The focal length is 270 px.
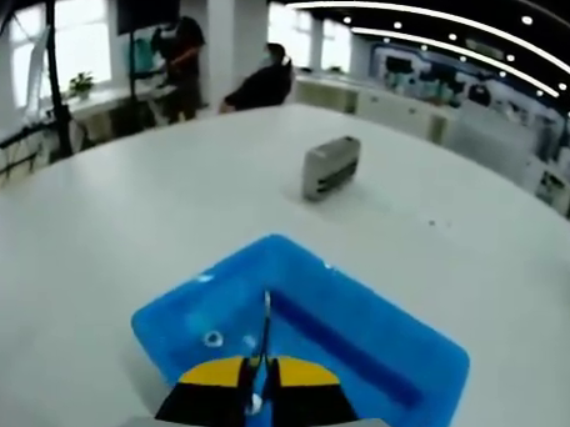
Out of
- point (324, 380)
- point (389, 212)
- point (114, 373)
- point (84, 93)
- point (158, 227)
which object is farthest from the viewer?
point (84, 93)

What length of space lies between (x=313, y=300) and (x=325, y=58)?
20.466 ft

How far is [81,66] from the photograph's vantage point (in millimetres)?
2457

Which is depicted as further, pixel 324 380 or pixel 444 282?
pixel 444 282

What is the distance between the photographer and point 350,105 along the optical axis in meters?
3.409

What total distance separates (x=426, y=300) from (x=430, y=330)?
0.102 m

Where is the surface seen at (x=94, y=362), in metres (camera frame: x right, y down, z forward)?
(-0.137, 0.109, 0.132)

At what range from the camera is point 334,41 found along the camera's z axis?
5.044 m

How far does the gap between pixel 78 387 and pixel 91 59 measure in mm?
4229

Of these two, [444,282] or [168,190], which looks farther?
[168,190]

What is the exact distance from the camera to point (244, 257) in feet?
0.589

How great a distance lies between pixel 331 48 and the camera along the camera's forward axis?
16.749ft

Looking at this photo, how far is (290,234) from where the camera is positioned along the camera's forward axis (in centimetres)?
29.0

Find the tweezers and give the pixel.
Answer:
(265, 327)

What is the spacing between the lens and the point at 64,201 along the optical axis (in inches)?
12.12

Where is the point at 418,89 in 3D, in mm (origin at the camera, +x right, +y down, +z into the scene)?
(2660, -2437, 4304)

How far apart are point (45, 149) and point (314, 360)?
7.247ft

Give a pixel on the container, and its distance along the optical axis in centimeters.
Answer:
(379, 346), 15.6 centimeters

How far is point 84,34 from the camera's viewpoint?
2220mm
